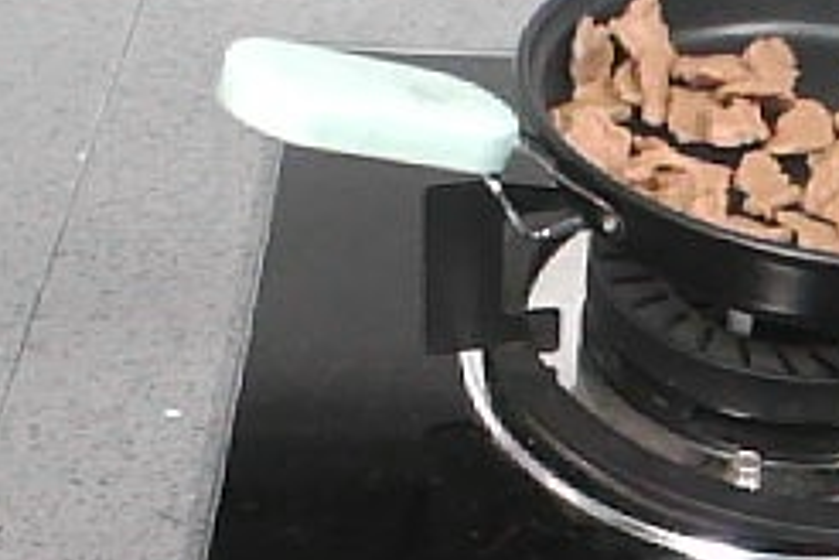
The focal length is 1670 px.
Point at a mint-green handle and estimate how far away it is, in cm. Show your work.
Location: (315, 97)
Edge pixels: (223, 78), (518, 137)
Span in the image = √((518 − 223)² + (137 − 78)²) = 301 px
True span ≈ 6.4 cm
Distance = focal length × true span ÷ span in the image = 1670 × 6.4 ÷ 301 = 35.5 cm
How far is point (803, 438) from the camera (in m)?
0.415
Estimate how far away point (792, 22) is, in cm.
47.5
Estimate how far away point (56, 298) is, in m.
0.476
